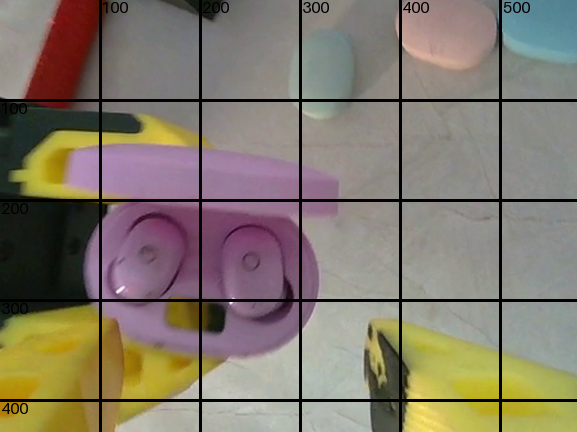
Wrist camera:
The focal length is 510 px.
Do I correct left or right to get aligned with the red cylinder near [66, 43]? It's left for the red cylinder near [66, 43].
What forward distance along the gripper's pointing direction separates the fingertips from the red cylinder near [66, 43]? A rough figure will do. 372 millimetres or so.
